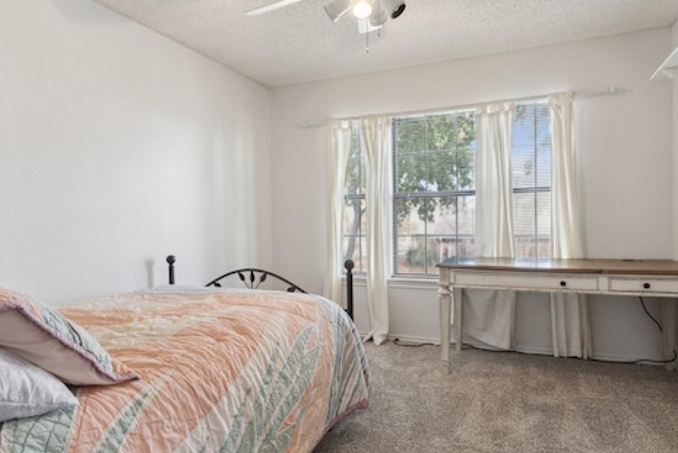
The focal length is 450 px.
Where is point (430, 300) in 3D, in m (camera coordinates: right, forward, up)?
(0.81, 3.98, -0.65)

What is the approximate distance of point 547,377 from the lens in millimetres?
3042

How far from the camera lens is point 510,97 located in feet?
12.0

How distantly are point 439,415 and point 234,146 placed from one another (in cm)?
279

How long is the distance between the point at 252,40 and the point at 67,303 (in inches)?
86.7

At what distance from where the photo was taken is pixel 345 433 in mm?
2295

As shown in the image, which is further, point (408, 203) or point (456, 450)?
point (408, 203)

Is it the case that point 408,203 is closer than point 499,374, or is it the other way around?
point 499,374

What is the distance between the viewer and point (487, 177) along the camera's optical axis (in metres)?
3.72

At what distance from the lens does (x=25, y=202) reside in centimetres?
235

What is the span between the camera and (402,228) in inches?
165

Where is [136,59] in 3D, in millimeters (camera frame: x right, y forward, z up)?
(-1385, 3020, 1147)

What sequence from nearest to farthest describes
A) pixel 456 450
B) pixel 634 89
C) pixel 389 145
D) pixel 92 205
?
pixel 456 450
pixel 92 205
pixel 634 89
pixel 389 145

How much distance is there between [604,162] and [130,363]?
3.47 meters

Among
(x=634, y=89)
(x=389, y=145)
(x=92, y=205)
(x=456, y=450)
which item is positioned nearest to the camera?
(x=456, y=450)

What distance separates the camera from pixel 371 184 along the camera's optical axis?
13.3 feet

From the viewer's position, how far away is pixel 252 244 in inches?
169

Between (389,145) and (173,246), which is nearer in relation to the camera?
(173,246)

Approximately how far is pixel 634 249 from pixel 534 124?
1.21 meters

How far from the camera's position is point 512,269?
2.92m

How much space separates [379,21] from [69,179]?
1.97 meters

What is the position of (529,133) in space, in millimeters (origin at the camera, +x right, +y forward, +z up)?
(1567, 3635, 765)

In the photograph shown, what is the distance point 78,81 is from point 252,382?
2.13 metres
